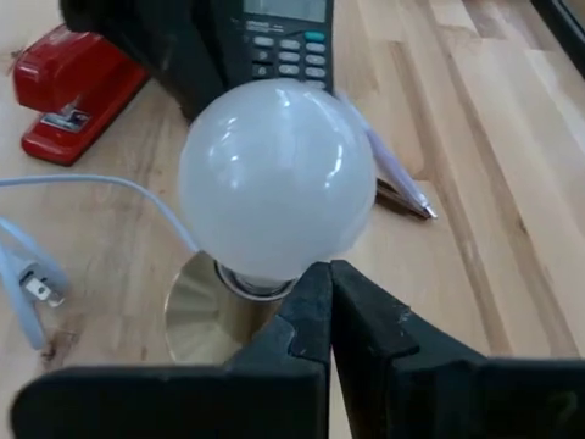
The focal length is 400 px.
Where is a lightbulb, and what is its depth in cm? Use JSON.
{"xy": [277, 174], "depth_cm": 10.1}
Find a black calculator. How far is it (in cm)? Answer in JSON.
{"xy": [288, 24], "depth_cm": 34.4}
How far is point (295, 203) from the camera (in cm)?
10.3
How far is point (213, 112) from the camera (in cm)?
10.9
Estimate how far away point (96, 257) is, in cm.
23.7
